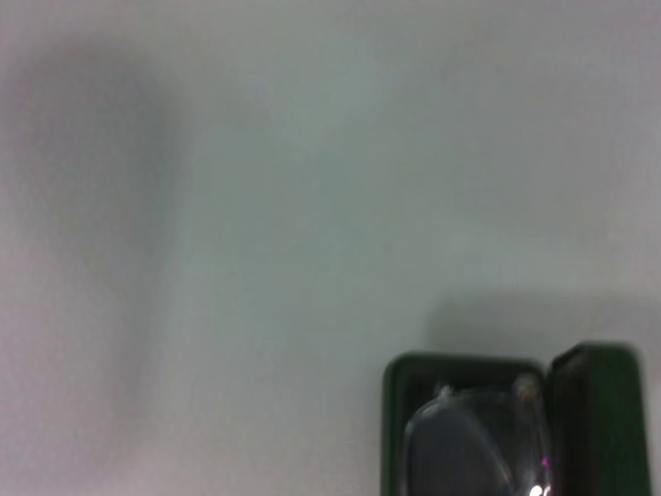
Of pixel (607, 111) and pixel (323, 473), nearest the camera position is pixel (323, 473).
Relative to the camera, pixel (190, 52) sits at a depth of 10.7 inches.
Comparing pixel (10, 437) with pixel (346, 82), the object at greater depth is pixel (346, 82).
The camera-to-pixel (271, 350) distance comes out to 9.7 inches.
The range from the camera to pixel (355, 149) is 10.7 inches.
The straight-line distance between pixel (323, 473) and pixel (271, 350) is 2.0 inches.
